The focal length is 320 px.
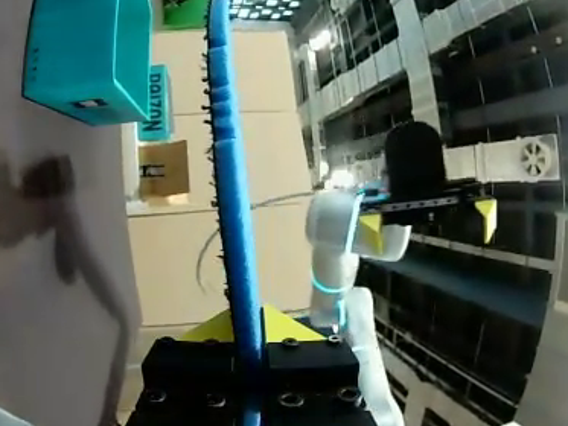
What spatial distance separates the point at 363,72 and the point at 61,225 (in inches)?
287.72

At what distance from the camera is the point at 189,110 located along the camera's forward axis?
7.758 feet

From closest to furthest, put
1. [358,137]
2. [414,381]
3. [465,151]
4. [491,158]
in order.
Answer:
[491,158] < [465,151] < [414,381] < [358,137]

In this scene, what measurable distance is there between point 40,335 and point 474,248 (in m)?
6.033

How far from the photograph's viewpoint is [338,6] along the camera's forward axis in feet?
22.772

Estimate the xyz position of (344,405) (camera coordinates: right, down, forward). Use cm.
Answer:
(1.7, 4.9, 7.1)

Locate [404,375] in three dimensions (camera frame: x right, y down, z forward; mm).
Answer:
(2804, 3733, 6356)

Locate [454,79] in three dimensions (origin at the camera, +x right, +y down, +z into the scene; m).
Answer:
(3.099, -2.265, 4.798)

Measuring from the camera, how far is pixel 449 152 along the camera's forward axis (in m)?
5.128

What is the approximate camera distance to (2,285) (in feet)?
0.826

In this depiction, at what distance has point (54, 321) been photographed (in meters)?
0.373

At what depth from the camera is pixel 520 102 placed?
372.0cm

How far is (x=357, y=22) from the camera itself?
6567 millimetres

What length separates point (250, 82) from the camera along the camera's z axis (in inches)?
98.09

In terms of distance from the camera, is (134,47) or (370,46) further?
(370,46)

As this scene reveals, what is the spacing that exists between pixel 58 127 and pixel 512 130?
5.398 metres

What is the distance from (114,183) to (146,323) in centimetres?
159.1

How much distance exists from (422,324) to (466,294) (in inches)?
65.84

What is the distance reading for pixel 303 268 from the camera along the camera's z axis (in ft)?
7.783

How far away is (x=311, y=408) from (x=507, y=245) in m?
5.646

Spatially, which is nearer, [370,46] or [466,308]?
[466,308]

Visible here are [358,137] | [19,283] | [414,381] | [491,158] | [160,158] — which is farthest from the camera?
[358,137]

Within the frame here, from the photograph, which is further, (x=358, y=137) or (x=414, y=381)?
(x=358, y=137)
